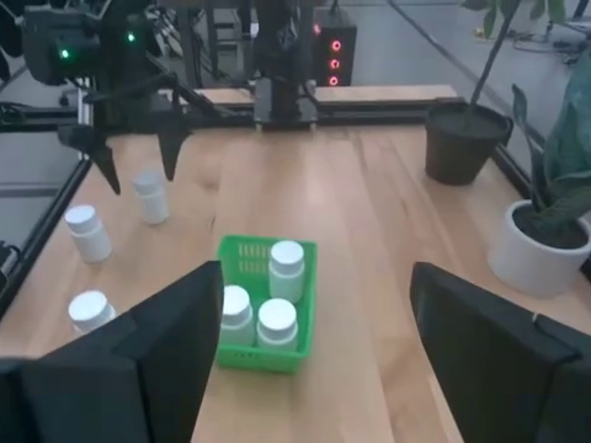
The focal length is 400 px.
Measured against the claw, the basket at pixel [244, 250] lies left.
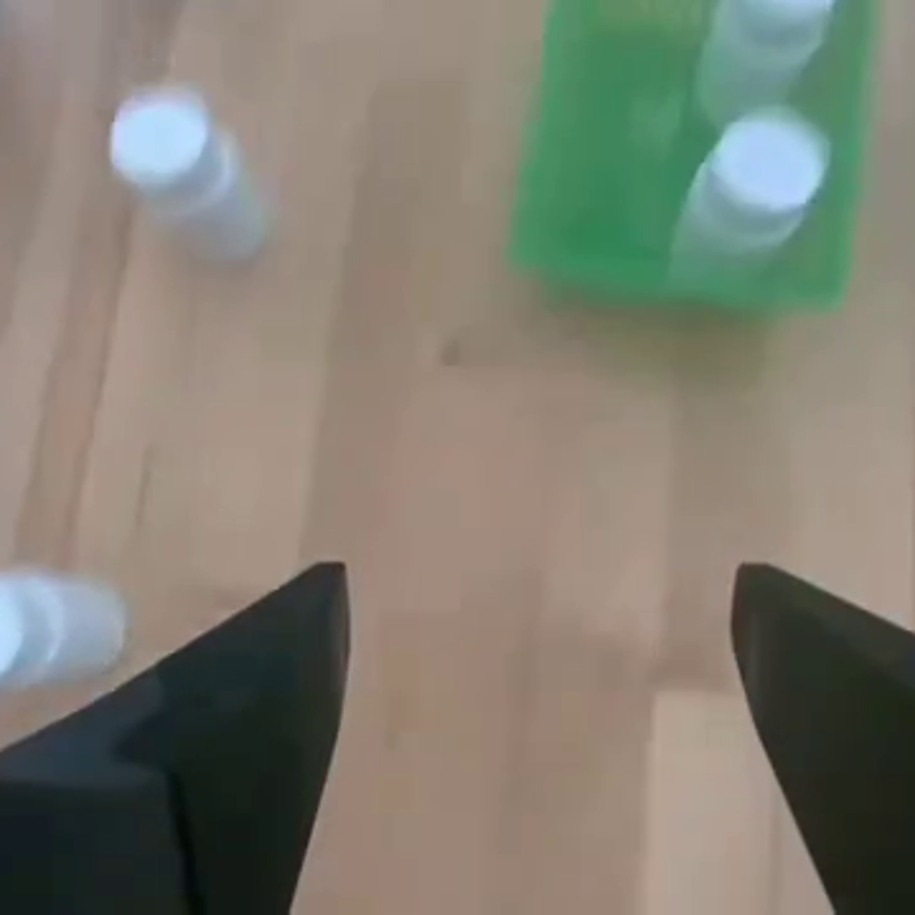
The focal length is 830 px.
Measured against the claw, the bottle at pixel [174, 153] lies left.
